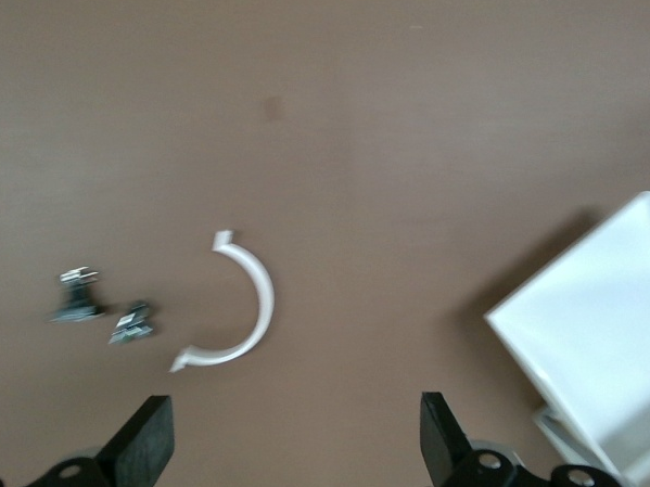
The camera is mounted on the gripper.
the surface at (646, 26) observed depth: 21.7 in.
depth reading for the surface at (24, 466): 22.6 in.
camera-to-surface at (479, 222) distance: 22.4 in.
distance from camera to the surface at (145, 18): 20.5 in.
